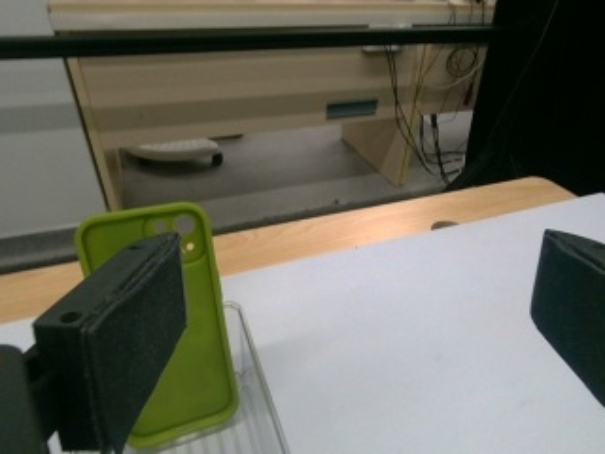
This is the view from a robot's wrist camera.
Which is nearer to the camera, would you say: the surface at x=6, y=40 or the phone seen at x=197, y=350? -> phone seen at x=197, y=350
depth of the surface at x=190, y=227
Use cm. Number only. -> 25.9
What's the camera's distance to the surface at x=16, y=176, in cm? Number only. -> 126.4
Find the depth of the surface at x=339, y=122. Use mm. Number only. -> 1602
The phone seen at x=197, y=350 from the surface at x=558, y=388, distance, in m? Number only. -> 0.279
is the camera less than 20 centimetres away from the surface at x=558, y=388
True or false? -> False.
